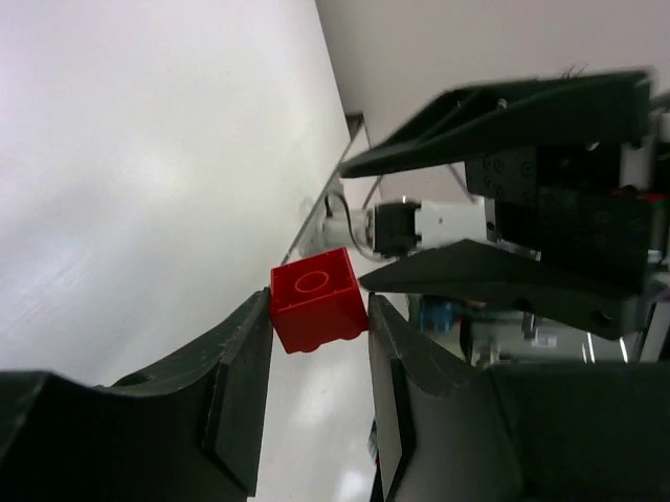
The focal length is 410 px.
Guess how far the point at (84,334) is from the lens.
Answer: Maybe 11.5 inches.
How much extra depth does the point at (344,145) have over the point at (610,472)?
Answer: The gap is 29.6 inches.
In terms of depth, which comes first from the camera: the point at (102,303) or the point at (320,355)?
Answer: The point at (102,303) sits closer.
please estimate depth for the point at (532,50)
Answer: Approximately 27.6 inches.
So how far away from us is the point at (218,182) in this picture?
Answer: The point at (218,182) sits about 17.0 inches away.
What's the straight distance from the point at (102,303) over to the point at (532,50)?
Answer: Somewhere around 29.6 inches.
